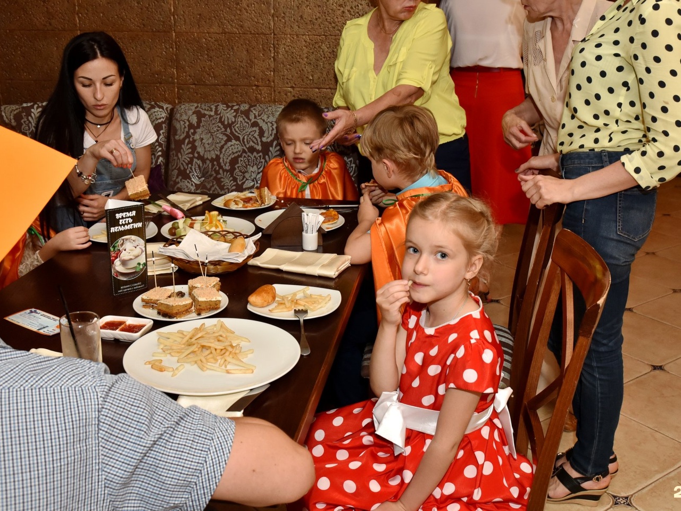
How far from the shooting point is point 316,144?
265 centimetres

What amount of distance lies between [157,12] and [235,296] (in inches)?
106

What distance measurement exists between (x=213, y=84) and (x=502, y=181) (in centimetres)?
181

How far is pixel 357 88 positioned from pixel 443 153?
510 millimetres

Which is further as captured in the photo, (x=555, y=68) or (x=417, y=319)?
(x=555, y=68)

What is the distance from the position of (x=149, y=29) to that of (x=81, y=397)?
3.56m

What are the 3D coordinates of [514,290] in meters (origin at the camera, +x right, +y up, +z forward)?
(0.61, -0.12, 2.31)

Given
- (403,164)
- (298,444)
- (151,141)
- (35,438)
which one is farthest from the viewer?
(151,141)

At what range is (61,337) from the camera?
135 cm

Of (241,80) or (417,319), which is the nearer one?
(417,319)

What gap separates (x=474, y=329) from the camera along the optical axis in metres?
1.55

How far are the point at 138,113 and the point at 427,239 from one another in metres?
2.01

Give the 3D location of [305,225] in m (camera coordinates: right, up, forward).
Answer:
(-0.11, 0.09, 2.10)

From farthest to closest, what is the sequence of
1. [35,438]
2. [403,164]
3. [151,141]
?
[151,141] → [403,164] → [35,438]

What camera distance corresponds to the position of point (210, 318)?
1.61 m

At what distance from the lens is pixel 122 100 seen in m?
3.00

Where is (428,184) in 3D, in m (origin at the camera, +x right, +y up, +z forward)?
(0.29, 0.24, 2.17)

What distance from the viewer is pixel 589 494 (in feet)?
7.00

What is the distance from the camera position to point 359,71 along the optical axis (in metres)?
3.04

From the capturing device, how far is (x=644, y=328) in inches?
136

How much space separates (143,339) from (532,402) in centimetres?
94

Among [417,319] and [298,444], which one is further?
[417,319]

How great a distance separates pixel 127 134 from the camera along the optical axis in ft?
9.80
